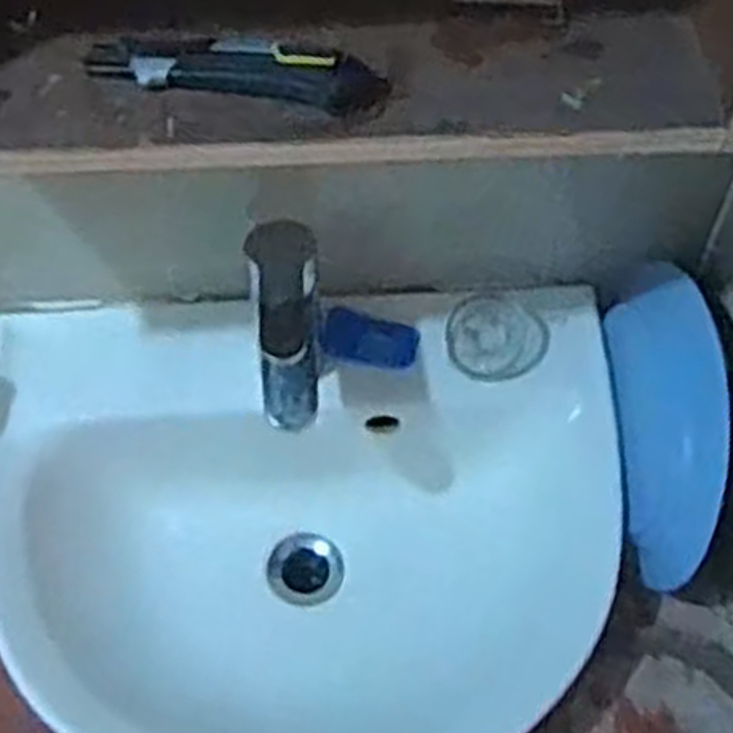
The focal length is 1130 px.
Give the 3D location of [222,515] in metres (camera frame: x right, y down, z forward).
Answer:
(-0.116, 0.120, 0.917)

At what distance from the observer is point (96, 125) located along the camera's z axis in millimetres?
596

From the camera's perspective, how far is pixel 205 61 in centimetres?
59.9

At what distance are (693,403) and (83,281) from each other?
0.482 meters

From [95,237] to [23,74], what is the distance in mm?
299

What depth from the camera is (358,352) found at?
2.919 feet

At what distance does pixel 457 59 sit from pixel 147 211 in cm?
34.5

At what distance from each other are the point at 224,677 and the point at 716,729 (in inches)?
13.82

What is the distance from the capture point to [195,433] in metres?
0.900

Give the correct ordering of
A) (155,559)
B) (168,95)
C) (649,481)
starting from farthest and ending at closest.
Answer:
(155,559)
(649,481)
(168,95)

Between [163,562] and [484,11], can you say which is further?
[163,562]

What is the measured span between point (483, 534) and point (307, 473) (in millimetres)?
148

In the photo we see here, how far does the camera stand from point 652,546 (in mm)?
802

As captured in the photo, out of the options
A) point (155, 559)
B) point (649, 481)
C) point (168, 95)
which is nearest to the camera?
point (168, 95)

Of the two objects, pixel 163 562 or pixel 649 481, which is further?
pixel 163 562

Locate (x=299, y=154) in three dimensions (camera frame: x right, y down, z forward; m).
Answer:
(-0.035, -0.112, 0.591)

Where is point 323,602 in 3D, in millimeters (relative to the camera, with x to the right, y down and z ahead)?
(-35, 188, 906)

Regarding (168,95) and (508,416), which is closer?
(168,95)

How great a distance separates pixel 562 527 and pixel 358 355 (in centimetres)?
20.3

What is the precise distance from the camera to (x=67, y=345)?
0.879 metres

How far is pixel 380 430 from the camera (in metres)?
0.901

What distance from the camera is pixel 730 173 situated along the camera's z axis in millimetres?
848

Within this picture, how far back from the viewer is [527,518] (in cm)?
87.6
